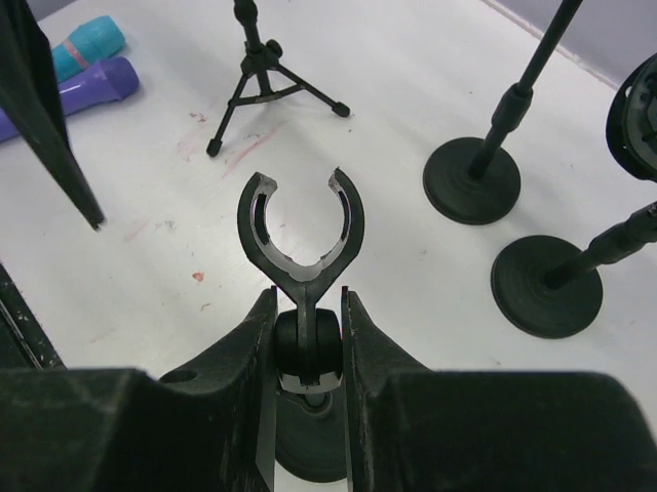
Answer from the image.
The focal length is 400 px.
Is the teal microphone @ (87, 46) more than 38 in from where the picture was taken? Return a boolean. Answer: False
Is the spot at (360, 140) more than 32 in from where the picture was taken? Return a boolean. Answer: False
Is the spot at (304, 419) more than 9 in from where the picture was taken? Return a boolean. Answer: True
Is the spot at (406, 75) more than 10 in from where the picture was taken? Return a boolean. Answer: True
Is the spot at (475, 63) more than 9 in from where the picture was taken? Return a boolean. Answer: True
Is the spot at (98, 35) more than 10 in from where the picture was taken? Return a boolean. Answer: True
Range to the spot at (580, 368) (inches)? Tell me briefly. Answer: The spot at (580, 368) is at a depth of 15.5 in.
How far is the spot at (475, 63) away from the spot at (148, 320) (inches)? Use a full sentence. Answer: The vector from the spot at (475, 63) to the spot at (148, 320) has a length of 20.4 in.
